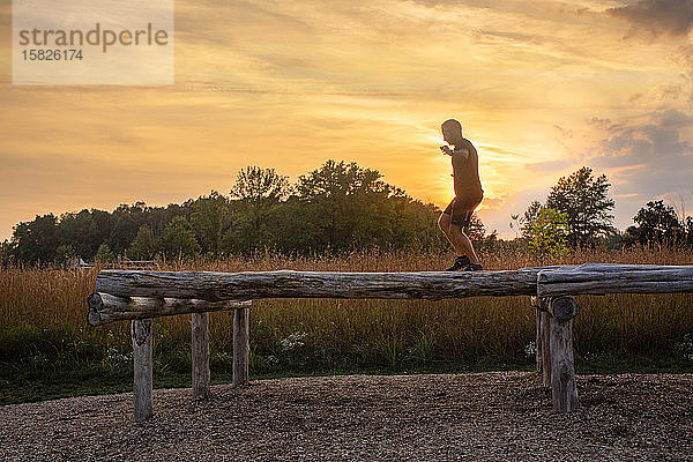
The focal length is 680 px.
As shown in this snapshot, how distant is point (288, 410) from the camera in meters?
5.68

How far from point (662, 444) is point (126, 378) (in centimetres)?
578

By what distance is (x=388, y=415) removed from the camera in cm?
545

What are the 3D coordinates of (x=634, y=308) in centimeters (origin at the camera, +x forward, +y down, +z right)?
(867, 100, 370)

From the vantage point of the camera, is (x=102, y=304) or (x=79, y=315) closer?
(x=102, y=304)

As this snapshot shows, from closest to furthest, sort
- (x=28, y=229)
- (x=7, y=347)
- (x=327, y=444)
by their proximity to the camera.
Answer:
(x=327, y=444) → (x=7, y=347) → (x=28, y=229)

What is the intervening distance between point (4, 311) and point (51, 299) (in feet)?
2.12

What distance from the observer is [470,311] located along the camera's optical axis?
29.0ft

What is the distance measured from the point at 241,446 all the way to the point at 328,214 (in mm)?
21813

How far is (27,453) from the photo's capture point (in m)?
4.73

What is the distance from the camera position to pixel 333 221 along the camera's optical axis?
1034 inches

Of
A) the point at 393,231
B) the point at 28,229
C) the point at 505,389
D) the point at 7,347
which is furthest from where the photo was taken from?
the point at 28,229

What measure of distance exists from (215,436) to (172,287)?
1.14m

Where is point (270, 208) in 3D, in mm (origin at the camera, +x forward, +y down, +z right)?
(32281, -1075, -3612)

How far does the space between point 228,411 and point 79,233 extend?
47.3 m

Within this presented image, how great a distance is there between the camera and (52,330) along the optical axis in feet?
29.0

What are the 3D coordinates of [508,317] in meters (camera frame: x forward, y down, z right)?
(8.68, 1.10, 2.08)

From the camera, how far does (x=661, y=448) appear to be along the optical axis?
441 centimetres

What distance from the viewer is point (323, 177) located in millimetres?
27469

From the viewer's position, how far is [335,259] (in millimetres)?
11297

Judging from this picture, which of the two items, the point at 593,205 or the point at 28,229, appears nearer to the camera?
the point at 593,205

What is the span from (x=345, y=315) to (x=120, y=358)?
114 inches
